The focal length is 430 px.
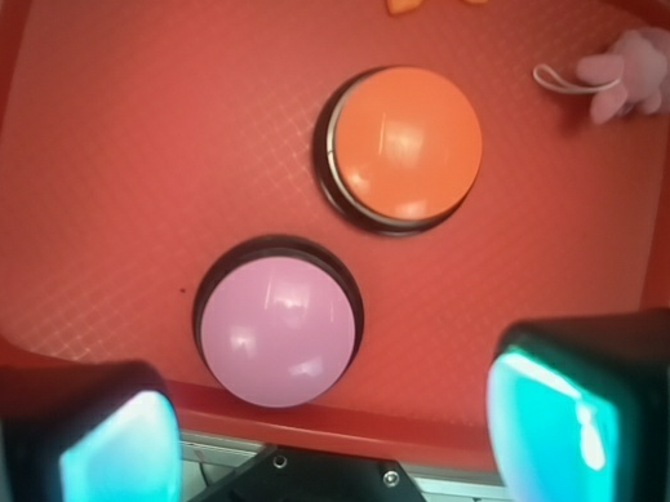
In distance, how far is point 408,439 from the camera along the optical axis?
0.744 ft

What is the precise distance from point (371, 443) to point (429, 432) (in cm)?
3.5

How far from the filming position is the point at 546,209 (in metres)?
0.240

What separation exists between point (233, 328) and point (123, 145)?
10.9 cm

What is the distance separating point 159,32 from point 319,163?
0.106 m

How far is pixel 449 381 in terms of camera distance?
239 mm

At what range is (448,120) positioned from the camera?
192 millimetres

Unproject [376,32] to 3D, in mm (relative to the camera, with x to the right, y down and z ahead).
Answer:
(22, -117, 221)

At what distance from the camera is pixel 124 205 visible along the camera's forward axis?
0.211 m

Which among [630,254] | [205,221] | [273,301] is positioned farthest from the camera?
[630,254]

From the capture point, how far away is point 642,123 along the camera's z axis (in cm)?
24.6

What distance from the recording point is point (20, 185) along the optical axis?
0.204m

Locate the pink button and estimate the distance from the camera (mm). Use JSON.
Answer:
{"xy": [276, 329], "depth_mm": 191}

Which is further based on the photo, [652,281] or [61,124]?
[652,281]

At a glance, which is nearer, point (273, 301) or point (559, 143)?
point (273, 301)

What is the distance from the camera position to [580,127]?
0.787 ft

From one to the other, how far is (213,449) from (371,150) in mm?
170

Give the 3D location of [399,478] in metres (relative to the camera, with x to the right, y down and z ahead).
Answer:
(0.034, 0.120, 0.224)
